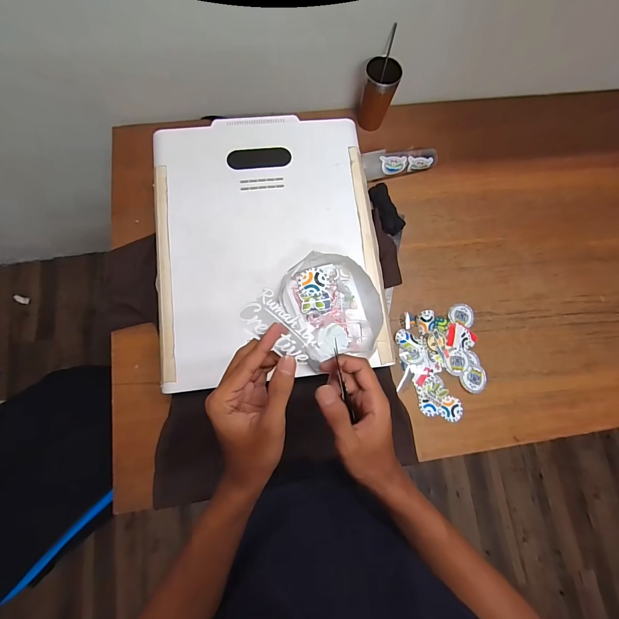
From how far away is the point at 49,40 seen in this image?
1.368m

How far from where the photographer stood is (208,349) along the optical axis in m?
0.570

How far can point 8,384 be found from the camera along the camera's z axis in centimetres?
142.9

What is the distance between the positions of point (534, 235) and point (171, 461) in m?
0.993

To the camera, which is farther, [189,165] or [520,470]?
[520,470]

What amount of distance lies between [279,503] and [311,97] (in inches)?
42.86

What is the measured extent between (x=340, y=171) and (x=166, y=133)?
13.56 inches

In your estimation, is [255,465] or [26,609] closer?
[255,465]

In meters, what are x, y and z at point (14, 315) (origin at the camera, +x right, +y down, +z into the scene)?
(-1.351, 0.029, 1.499)

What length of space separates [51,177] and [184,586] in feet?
6.249

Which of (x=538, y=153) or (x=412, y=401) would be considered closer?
(x=412, y=401)

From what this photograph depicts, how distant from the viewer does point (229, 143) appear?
25.10 inches

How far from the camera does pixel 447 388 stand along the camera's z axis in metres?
0.725

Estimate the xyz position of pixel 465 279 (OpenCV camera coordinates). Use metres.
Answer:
(0.374, -0.072, 0.783)

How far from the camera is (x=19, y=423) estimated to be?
0.921 metres

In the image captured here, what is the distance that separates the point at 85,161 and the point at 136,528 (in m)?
1.716

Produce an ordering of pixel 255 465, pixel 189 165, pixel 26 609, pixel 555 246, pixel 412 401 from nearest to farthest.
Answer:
1. pixel 255 465
2. pixel 189 165
3. pixel 412 401
4. pixel 555 246
5. pixel 26 609

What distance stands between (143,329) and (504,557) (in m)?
1.663

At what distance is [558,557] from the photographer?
1.404m

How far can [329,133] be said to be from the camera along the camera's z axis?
25.58 inches

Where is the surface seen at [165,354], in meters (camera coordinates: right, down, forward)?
(-0.242, 0.076, 0.550)

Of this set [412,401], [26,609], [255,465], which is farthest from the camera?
[26,609]

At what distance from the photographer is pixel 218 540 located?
0.306m
